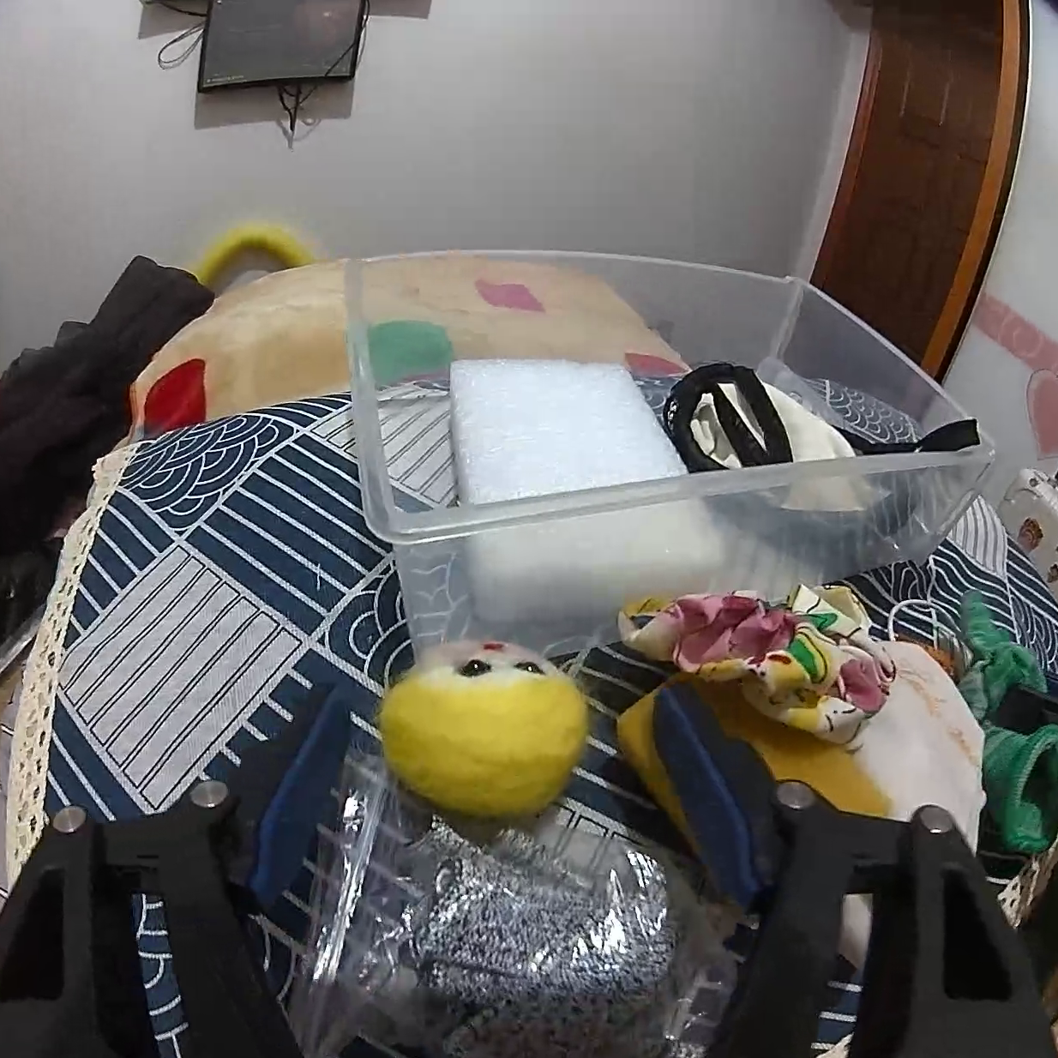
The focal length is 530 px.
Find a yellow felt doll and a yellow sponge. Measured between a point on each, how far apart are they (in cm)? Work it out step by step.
Yellow felt doll: pixel (485, 736), depth ≈ 9.8 cm
Yellow sponge: pixel (828, 755), depth ≈ 9.7 cm
Offset in the image plane ≈ 7.9 cm
Depth offset = 9.8 - 9.7 = 0.1 cm
Distance = √(offset in the image plane² + depth offset²) = √(7.9² + 0.1²) = 7.9 cm
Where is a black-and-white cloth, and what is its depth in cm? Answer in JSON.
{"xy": [749, 428], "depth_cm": 21.0}
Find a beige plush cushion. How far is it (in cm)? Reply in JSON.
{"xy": [297, 326], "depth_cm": 45.5}
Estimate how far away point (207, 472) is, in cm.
19.4
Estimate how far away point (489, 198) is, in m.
1.270
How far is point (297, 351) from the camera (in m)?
0.445
